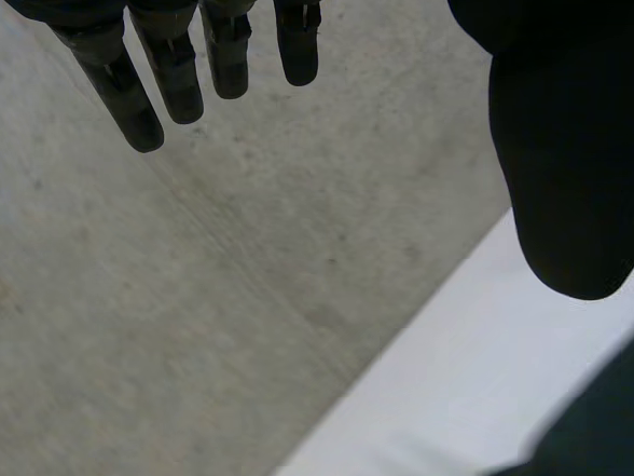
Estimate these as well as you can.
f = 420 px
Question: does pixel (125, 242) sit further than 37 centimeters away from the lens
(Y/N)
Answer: Y

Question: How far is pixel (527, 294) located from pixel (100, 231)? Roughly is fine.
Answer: 52 centimeters

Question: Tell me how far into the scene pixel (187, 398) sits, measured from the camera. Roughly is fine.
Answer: 54 centimeters

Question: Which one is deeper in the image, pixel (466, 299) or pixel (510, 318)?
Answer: pixel (466, 299)

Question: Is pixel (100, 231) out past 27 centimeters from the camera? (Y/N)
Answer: Y

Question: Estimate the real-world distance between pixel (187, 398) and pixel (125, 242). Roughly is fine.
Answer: 22 centimeters

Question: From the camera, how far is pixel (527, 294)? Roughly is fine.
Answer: 46 centimeters

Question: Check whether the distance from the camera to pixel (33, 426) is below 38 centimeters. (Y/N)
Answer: N

